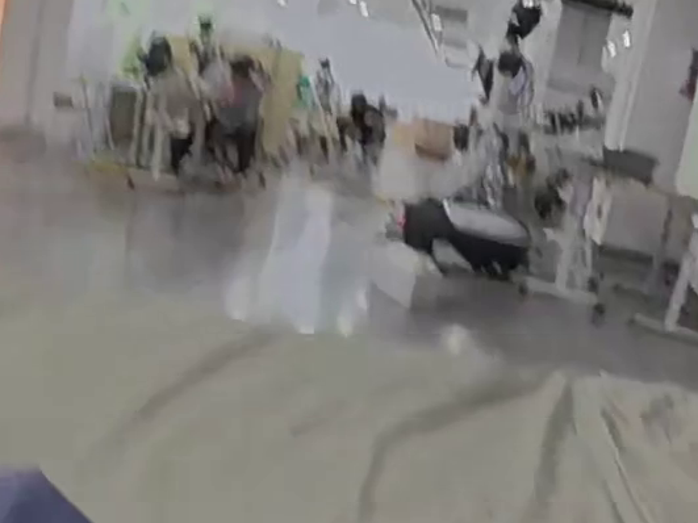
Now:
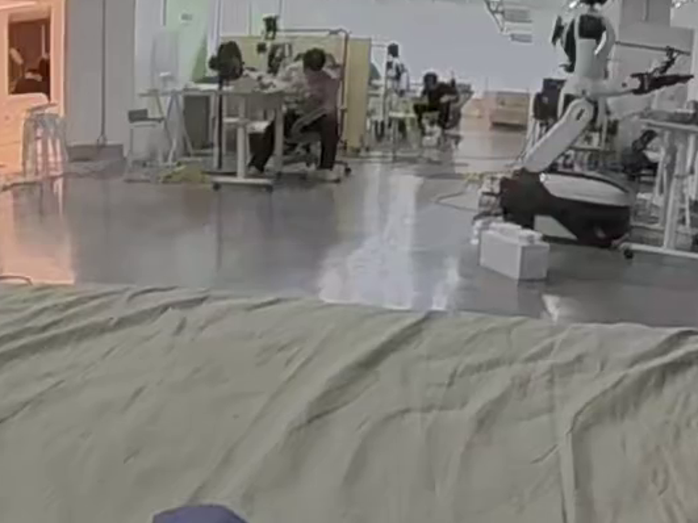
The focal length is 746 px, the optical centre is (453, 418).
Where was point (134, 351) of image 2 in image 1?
[4, 334]
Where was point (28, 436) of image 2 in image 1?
out of view
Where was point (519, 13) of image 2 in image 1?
[456, 41]
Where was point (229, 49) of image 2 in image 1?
[161, 45]
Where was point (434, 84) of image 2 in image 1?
[360, 104]
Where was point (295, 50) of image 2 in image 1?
[225, 54]
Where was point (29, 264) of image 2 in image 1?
out of view
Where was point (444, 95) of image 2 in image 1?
[369, 115]
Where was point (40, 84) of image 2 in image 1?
out of view
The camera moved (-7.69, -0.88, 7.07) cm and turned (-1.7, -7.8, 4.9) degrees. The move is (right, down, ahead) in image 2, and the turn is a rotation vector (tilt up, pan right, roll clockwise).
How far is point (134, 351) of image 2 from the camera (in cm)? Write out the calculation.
Same point in image 1: (4, 334)
Lens distortion: too large to triangulate
Depth by eye ≈ 74.1 cm
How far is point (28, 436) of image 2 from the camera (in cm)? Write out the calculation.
Same point in image 1: out of view, so can't triangulate
Depth by eye ≈ 55.0 cm
